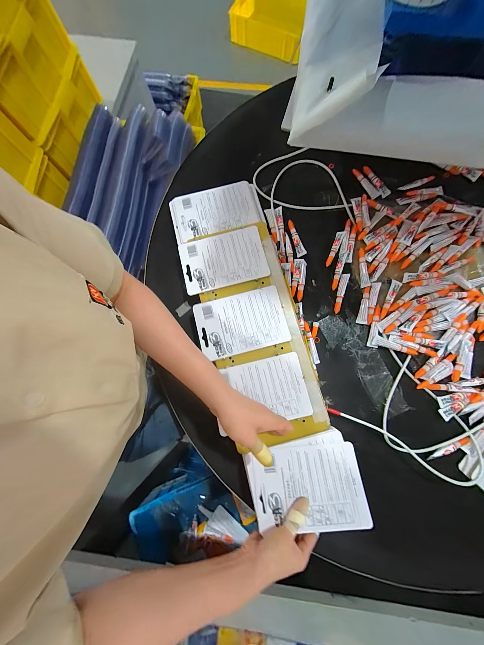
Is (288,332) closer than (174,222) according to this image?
Yes

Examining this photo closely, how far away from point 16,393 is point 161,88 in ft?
5.076

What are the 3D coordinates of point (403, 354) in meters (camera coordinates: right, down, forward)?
(0.320, 0.063, 0.438)

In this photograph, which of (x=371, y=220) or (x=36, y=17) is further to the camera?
(x=36, y=17)

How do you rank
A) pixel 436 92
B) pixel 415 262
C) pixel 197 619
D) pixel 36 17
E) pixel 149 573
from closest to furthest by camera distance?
pixel 197 619
pixel 149 573
pixel 436 92
pixel 415 262
pixel 36 17

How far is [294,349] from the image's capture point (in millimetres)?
406

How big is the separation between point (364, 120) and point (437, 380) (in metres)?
0.462

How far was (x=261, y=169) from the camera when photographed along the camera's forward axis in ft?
1.719

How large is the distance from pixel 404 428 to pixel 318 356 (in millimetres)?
205

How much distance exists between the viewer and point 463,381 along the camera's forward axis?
0.425 metres

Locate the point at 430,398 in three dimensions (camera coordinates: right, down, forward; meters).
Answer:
(0.364, 0.147, 0.426)

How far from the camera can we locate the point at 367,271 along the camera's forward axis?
18.35 inches

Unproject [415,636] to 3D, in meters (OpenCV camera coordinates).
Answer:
(0.274, 0.496, 0.349)

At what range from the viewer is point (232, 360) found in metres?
0.406

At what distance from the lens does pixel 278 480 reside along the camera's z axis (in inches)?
13.90

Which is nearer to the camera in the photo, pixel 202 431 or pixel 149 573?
pixel 149 573

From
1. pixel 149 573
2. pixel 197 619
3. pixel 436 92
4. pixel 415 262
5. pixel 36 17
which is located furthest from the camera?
pixel 36 17

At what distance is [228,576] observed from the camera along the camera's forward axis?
0.283 m

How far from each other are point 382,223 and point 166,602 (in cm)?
71.0

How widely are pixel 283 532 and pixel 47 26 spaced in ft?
4.086

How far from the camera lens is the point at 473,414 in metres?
0.413

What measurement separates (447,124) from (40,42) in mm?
965

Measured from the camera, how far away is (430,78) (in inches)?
12.21
